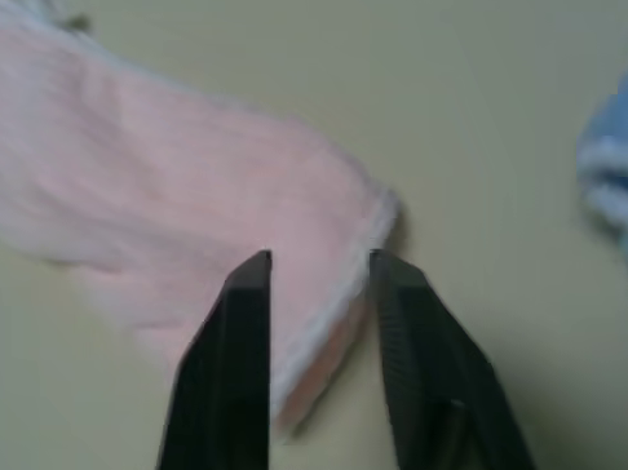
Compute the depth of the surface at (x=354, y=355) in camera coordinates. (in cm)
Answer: I'd estimate 21.2 cm.
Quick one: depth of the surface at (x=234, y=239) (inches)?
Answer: The depth is 9.0 in.
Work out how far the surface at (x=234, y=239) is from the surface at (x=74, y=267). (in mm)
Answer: That's roughly 83 mm.
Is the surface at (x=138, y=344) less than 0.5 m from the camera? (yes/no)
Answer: Yes.
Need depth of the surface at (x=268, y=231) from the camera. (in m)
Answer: The depth is 0.227 m.
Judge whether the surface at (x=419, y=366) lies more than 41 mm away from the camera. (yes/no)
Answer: Yes.
